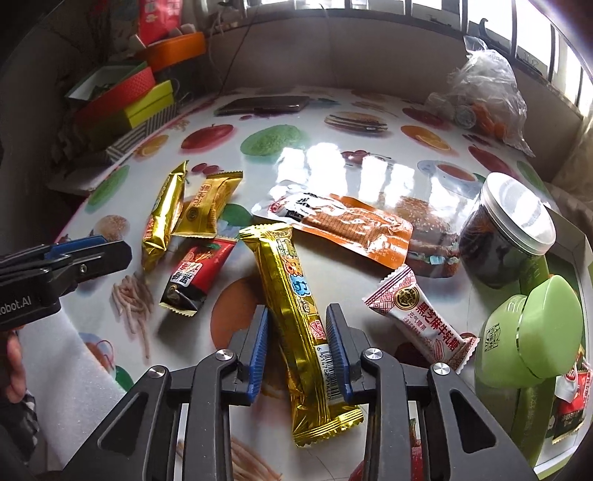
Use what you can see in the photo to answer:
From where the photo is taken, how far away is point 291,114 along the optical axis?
1.033ft

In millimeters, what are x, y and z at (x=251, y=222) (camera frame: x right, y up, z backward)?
(-35, 23, -176)

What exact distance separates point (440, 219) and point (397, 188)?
4.9 centimetres

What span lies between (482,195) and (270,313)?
15.5 cm

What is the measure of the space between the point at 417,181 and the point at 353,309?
0.15 meters

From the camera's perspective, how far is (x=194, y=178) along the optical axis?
0.23 metres

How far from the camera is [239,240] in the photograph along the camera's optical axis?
6.54 inches

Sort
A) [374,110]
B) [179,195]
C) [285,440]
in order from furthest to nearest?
[374,110]
[179,195]
[285,440]

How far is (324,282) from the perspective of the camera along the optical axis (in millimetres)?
140

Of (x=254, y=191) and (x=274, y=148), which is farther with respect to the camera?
(x=274, y=148)

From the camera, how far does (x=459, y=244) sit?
0.15 metres

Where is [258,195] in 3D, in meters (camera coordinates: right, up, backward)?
(-0.032, 0.049, -0.196)

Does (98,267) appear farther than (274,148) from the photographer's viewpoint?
No

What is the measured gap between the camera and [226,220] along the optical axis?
0.18 m

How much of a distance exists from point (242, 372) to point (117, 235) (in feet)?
0.70

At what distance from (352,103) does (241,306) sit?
15.67 inches

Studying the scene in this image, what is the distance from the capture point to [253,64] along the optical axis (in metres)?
0.44

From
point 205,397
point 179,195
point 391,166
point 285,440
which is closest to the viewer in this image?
point 205,397

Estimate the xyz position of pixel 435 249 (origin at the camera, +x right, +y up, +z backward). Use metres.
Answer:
(0.105, 0.002, -0.148)

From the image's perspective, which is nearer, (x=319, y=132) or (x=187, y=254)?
(x=187, y=254)

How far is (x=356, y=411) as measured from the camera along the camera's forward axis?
0.08 m

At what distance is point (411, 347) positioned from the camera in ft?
0.36

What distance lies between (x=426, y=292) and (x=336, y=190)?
113 millimetres
